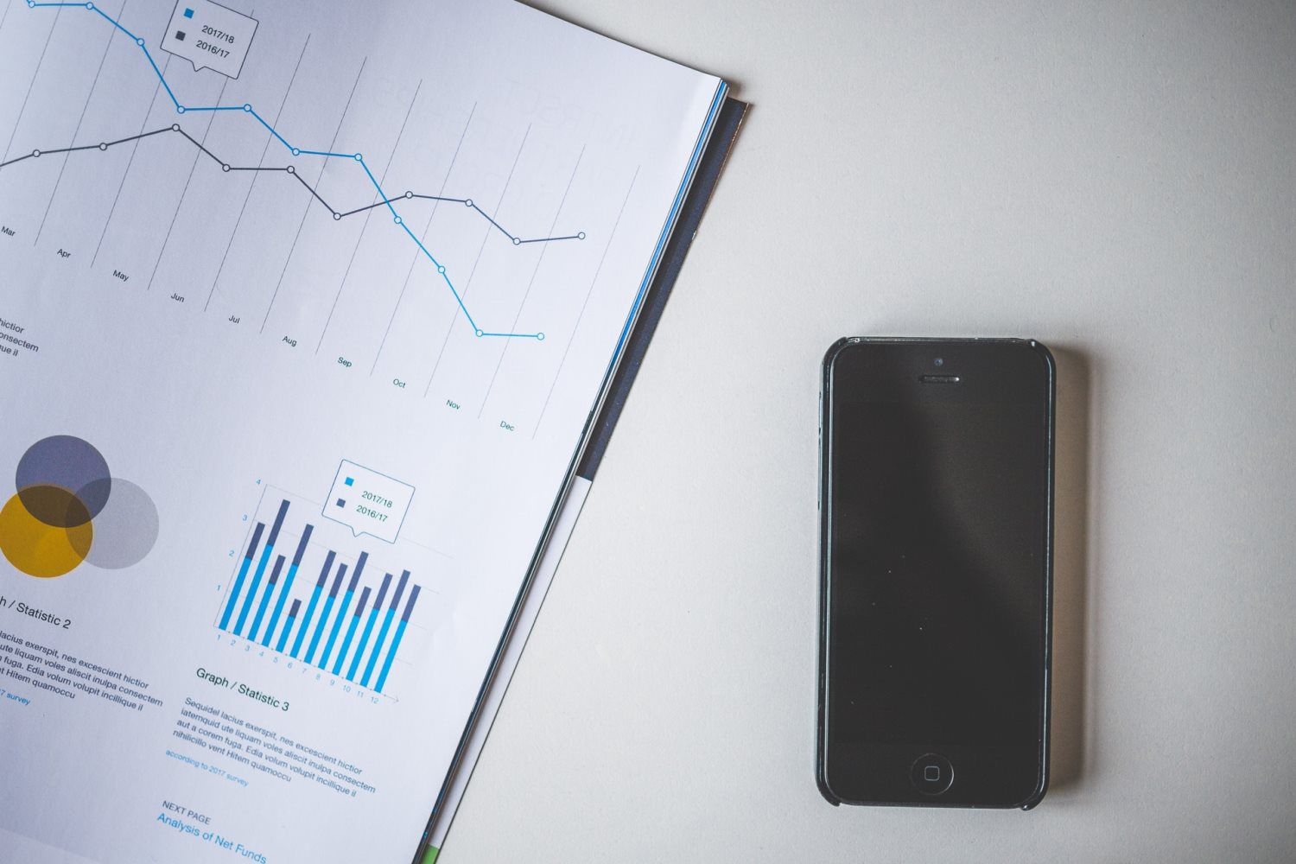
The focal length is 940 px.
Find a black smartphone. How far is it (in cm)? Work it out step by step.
Location: (933, 571)
Edges: (933, 804), (937, 342)
Apparent span = √((937 - 933)² + (804 - 342)²) = 462 px
Actual span ≈ 12.3 cm
Depth = focal length · actual span / apparent span = 940 · 12.3 / 462 = 25.0 cm
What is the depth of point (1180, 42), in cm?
25.4
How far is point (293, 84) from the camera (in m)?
0.254
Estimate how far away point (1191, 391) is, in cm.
25.7
